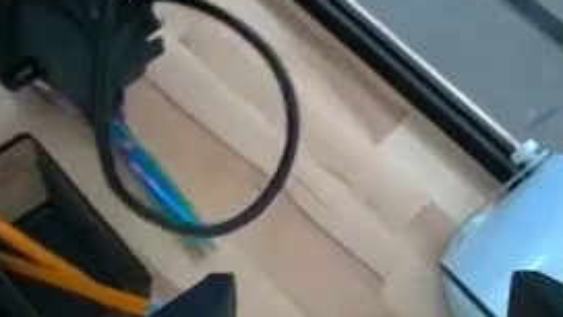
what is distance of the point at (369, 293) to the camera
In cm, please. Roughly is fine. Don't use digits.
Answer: forty-five centimetres
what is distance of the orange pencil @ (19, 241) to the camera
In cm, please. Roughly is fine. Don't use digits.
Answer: thirty-six centimetres
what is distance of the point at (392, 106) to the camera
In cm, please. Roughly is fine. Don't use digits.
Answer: fifty-two centimetres
